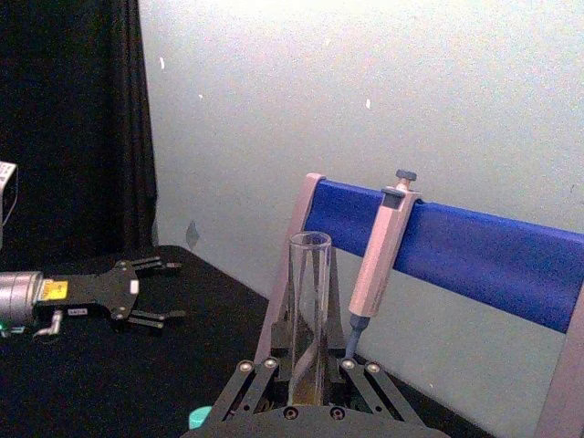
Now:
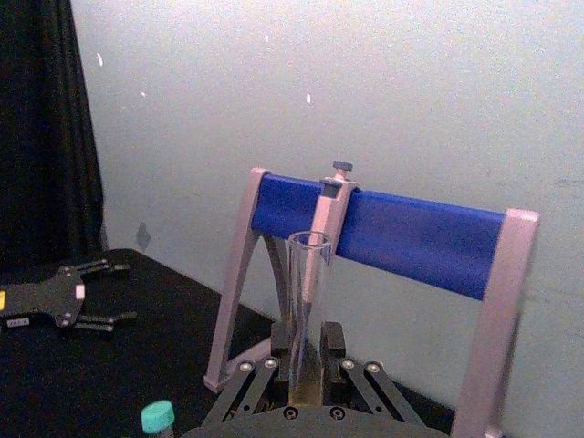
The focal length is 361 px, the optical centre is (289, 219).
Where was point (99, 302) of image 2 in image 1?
[151, 298]
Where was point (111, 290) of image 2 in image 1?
[162, 285]
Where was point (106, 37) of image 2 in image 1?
[168, 42]
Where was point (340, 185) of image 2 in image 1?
[403, 196]
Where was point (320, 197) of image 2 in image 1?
[381, 207]
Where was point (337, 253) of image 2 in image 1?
[394, 266]
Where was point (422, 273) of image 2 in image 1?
[490, 294]
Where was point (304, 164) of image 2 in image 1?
[359, 171]
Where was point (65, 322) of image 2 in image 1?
[119, 315]
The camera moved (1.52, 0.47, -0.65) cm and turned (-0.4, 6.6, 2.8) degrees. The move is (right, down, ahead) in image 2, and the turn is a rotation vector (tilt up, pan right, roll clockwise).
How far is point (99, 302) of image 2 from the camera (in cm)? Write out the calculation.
In image 1: (151, 298)
Lens distortion: small
Corrected for the turn = (151, 298) rotated by (0.4, -6.6, -2.8) degrees = (105, 307)
Disparity in x = 105 - 99 = 6 px, too small to triangulate
Depth by eye ≈ 65.0 cm
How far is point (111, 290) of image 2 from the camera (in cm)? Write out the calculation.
In image 1: (162, 285)
Lens distortion: small
Corrected for the turn = (162, 285) rotated by (0.4, -6.6, -2.8) degrees = (117, 293)
Disparity in x = 117 - 111 = 6 px, too small to triangulate
Depth by eye ≈ 69.7 cm
